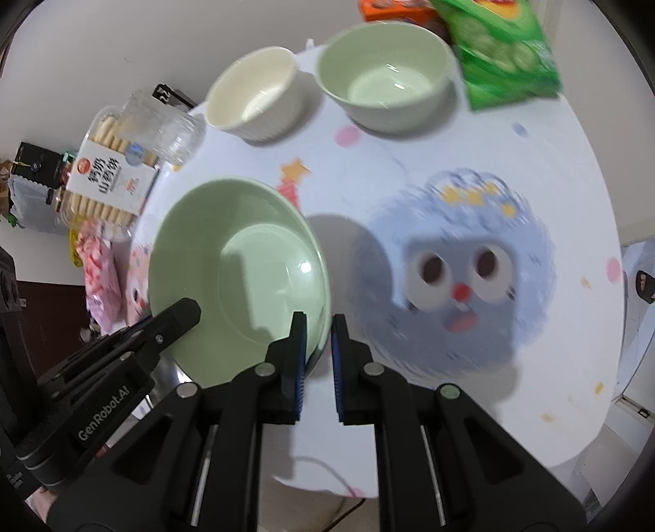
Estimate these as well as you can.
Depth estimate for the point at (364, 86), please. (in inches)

approx. 8.7 inches

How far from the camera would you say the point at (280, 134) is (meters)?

approx. 0.252 meters

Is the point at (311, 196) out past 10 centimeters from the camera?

yes

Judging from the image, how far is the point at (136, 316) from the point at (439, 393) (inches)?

approx. 17.2 inches

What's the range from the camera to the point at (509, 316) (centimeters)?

approx. 15.3 centimeters

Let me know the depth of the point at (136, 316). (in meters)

approx. 0.333 meters

